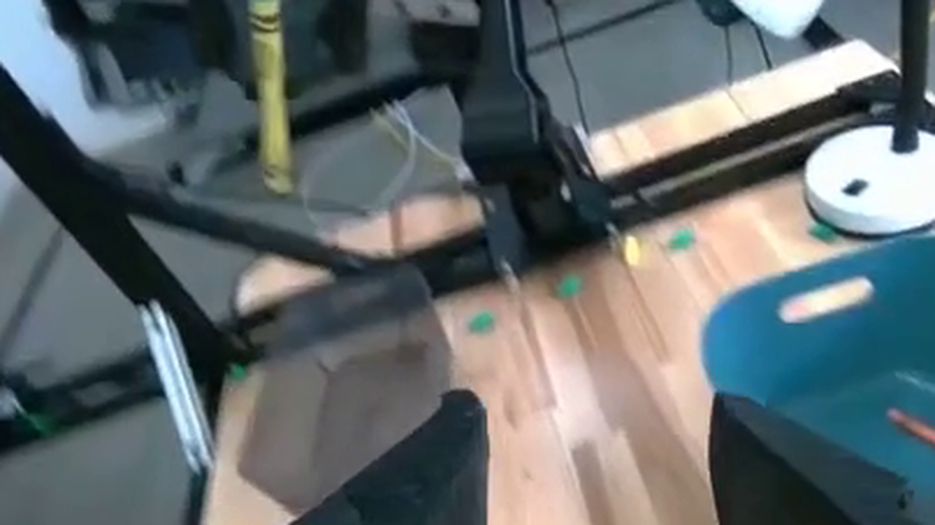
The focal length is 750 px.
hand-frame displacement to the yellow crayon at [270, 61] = 10.7 cm left, then 4.0 cm up, then 18.7 cm forward
